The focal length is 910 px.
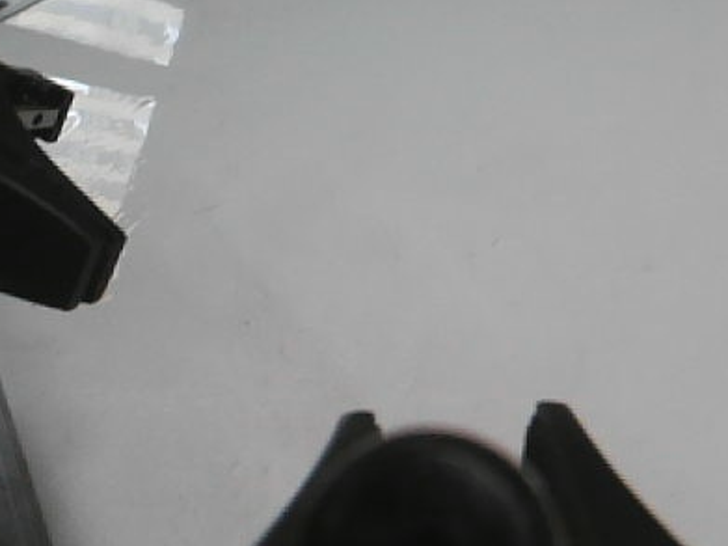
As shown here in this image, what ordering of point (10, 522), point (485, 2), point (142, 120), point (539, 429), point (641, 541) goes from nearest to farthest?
point (641, 541), point (539, 429), point (10, 522), point (485, 2), point (142, 120)

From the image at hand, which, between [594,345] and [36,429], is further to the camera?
[36,429]

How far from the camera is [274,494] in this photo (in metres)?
0.346

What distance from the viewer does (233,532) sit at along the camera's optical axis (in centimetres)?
34.2

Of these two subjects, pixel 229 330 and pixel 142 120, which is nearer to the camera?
pixel 229 330

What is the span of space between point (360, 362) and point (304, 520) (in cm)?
28.7

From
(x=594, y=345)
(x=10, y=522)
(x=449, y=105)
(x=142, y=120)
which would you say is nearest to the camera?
(x=594, y=345)

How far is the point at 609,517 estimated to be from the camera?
8.5 cm

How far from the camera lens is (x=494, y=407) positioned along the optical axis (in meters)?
0.335

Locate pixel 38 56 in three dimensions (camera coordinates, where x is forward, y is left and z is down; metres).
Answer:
(0.707, 0.242, -0.162)

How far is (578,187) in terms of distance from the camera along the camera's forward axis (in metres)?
0.388

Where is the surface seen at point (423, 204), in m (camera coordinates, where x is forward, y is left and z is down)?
(0.424, -0.028, -0.032)

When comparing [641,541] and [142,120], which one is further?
[142,120]

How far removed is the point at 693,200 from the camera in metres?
0.356

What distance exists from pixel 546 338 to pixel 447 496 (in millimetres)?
263

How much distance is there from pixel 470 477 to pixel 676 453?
227 millimetres

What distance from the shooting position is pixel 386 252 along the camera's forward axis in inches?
16.25

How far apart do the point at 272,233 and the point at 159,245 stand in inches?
2.73

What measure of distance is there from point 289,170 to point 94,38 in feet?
0.933

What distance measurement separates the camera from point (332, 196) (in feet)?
1.495

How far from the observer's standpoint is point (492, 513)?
0.089 m

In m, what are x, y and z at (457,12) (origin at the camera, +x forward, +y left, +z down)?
(0.512, -0.053, -0.149)
